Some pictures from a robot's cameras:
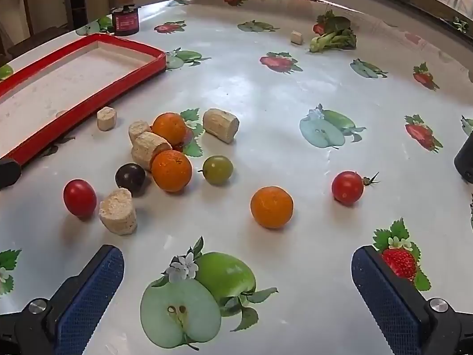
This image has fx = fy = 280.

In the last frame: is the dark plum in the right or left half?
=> left
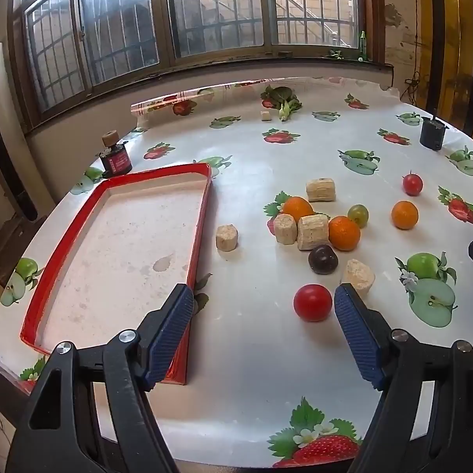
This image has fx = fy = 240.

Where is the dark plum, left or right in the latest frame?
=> right
